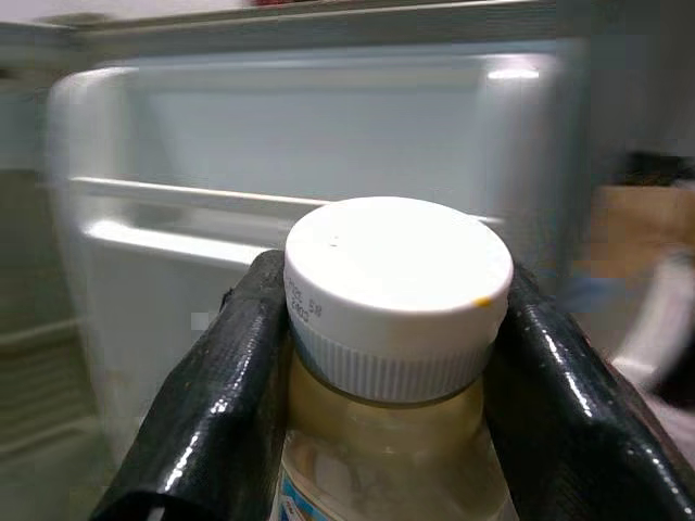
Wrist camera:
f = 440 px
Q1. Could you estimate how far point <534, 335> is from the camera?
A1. 2.5 inches.

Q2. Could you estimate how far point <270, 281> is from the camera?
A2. 3.0 inches.

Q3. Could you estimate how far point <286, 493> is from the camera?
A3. 3.2 inches.

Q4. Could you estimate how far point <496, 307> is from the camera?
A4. 2.5 inches.

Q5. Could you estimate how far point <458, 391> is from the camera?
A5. 2.7 inches.

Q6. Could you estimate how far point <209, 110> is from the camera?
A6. 13.6 inches.

